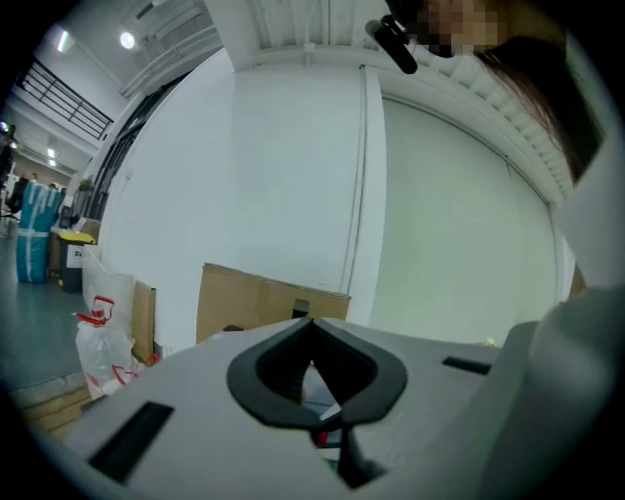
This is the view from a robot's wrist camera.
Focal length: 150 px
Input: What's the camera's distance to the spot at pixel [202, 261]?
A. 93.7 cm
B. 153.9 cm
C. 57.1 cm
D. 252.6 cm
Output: C
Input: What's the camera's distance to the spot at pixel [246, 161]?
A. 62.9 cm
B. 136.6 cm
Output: A
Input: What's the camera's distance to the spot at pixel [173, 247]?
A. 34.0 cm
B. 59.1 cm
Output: B
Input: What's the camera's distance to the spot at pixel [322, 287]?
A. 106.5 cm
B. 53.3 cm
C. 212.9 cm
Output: B
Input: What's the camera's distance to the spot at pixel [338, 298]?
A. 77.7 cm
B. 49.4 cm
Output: B
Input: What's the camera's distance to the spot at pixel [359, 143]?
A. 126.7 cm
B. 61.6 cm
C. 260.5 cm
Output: B
